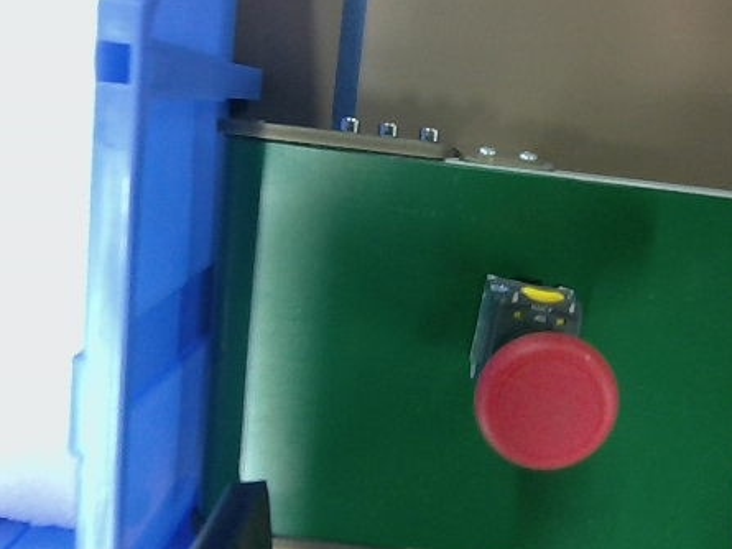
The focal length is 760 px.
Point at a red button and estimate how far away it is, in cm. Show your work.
Location: (548, 392)
Endpoints: (476, 401), (617, 401)
Span in the image = 617 - 476 = 141 px
Real span ~ 4.2 cm
Distance = focal length * real span / span in the image = 760 * 4.2 / 141 = 22.6 cm
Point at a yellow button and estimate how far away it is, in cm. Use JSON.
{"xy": [540, 295], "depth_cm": 26.3}
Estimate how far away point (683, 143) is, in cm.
33.5
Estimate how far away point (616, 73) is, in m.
0.331
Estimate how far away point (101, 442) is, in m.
0.210
